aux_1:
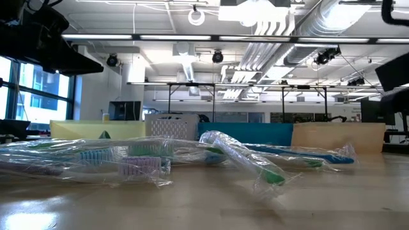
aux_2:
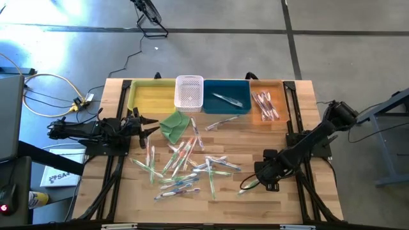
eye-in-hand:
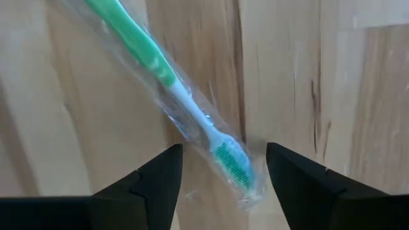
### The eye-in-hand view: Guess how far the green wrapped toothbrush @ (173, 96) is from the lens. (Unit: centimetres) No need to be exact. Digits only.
10

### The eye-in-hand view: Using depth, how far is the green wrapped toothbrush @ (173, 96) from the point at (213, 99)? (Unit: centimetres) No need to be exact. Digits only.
2

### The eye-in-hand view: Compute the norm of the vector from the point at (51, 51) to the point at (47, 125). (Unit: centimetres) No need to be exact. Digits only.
4

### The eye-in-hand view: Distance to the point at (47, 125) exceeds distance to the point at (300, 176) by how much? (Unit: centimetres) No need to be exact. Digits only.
4

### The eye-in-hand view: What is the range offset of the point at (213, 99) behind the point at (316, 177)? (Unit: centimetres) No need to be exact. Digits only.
3

